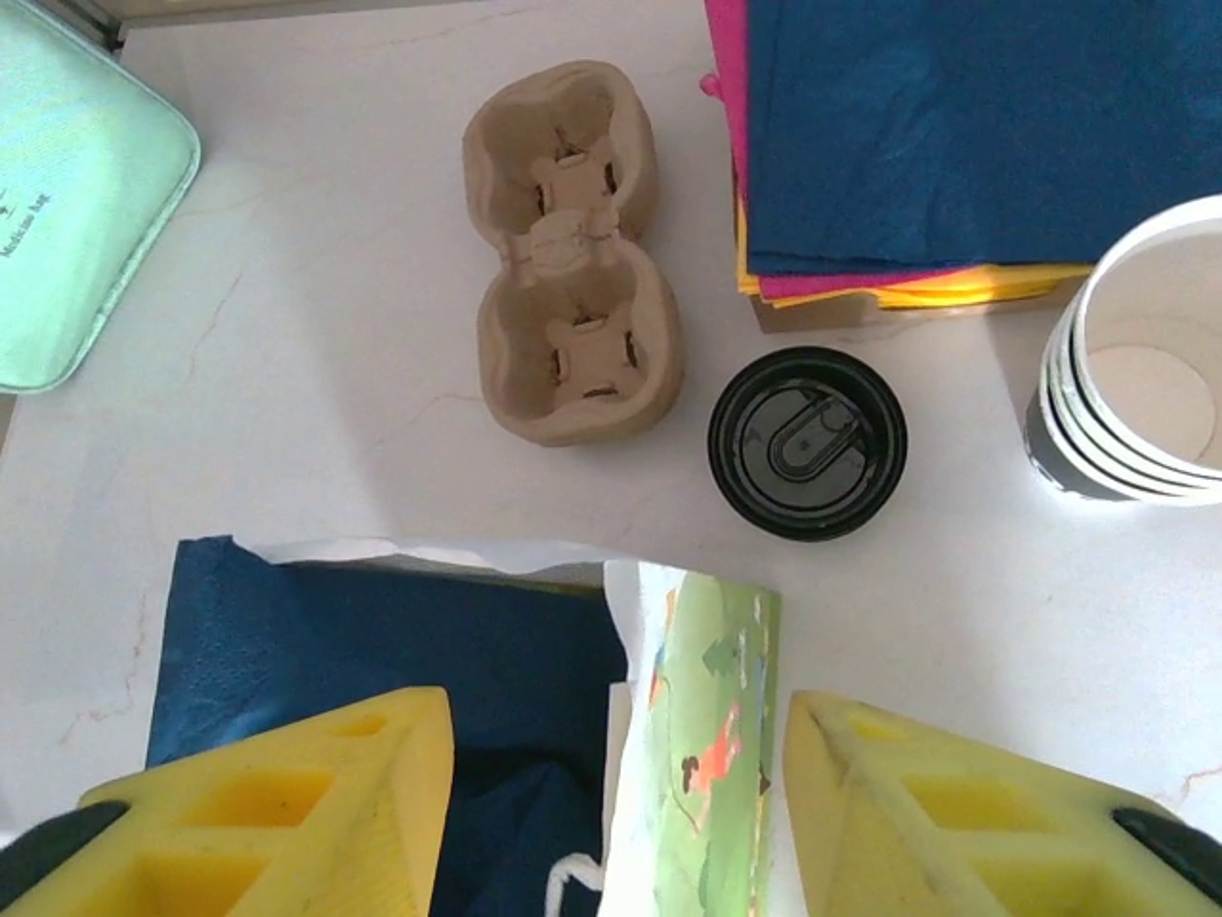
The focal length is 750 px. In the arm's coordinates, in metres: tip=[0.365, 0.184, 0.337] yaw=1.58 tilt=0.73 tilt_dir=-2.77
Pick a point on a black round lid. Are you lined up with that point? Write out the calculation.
Black round lid: pixel (808, 434)
Going straight down, the gripper lands at: (801, 641)
Gap right in the picture ≈ 0.012 m
Gap up in the picture ≈ 0.099 m
Picture right, in the arm's axes = (cos(yaw), sin(yaw)) = (cos(1.58), sin(1.58)) = (-0.009, 1.000)
Picture up, in the arm's axes = (-sin(yaw), cos(yaw)) = (-1.000, -0.009)
Move = gap right × picture right + gap up × picture up = 0.012 × (-0.009, 1.000) + 0.099 × (-1.000, -0.009) = (-0.099, 0.011) m
New position = tip + move = (0.365, 0.184) + (-0.099, 0.011) = (0.266, 0.195) m
Length of the move = √((-0.099)² + 0.011²) = 0.100 m
Lined up (within 0.02 m)? 0.100 ≥ 0.02, so no
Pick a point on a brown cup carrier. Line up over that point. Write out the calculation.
Brown cup carrier: pixel (579, 314)
Going straight down, the gripper lands at: (801, 641)
Gap right in the picture ≈ -0.111 m
Gap up in the picture ≈ 0.181 m
Picture right, in the arm's axes = (cos(yaw), sin(yaw)) = (cos(1.58), sin(1.58)) = (-0.009, 1.000)
Picture up, in the arm's axes = (-sin(yaw), cos(yaw)) = (-1.000, -0.009)
Move = gap right × picture right + gap up × picture up = -0.111 × (-0.009, 1.000) + 0.181 × (-1.000, -0.009) = (-0.180, -0.113) m
New position = tip + move = (0.365, 0.184) + (-0.180, -0.113) = (0.185, 0.071) m
Length of the move = √((-0.180)² + (-0.113)²) = 0.213 m
Lined up before the move (within 0.02 m)? 0.213 ≥ 0.02, so no
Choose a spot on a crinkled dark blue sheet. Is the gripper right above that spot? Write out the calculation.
Crinkled dark blue sheet: pixel (930, 132)
Going straight down, the gripper lands at: (801, 641)
Gap right in the picture ≈ 0.076 m
Gap up in the picture ≈ 0.236 m
Picture right, in the arm's axes = (cos(yaw), sin(yaw)) = (cos(1.58), sin(1.58)) = (-0.009, 1.000)
Picture up, in the arm's axes = (-sin(yaw), cos(yaw)) = (-1.000, -0.009)
Move = gap right × picture right + gap up × picture up = 0.076 × (-0.009, 1.000) + 0.236 × (-1.000, -0.009) = (-0.237, 0.074) m
New position = tip + move = (0.365, 0.184) + (-0.237, 0.074) = (0.128, 0.258) m
Length of the move = √((-0.237)² + 0.074²) = 0.248 m
Lined up (within 0.02 m)? 0.248 ≥ 0.02, so no
